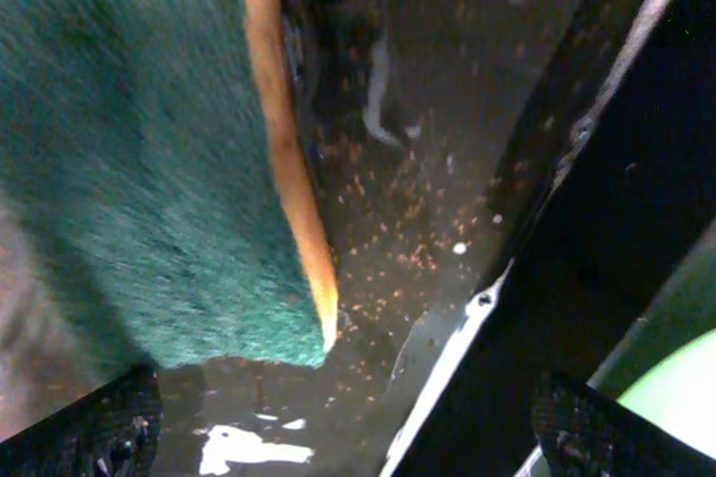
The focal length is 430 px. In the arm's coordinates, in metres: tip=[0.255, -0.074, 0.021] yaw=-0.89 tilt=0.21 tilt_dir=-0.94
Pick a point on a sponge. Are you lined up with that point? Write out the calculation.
Sponge: pixel (116, 106)
Where the gripper would land: (328, 333)
Error right in the image ≈ -0.040 m
Error up in the image ≈ 0.059 m
Image right, in the arm's axes = (cos(yaw), sin(yaw)) = (cos(-0.89), sin(-0.89)) = (0.629, -0.777)
Image up, in the arm's axes = (-sin(yaw), cos(yaw)) = (0.777, 0.629)
Move = error right * image right + error up * image up = -0.040 * (0.629, -0.777) + 0.059 * (0.777, 0.629) = (0.021, 0.068) m
New position = tip + move = (0.255, -0.074) + (0.021, 0.068) = (0.276, -0.006) m
Length of the move = sqrt(0.021^2 + 0.068^2) = 0.071 m
Lined up (within 0.02 m)? 0.071 >= 0.02, so no
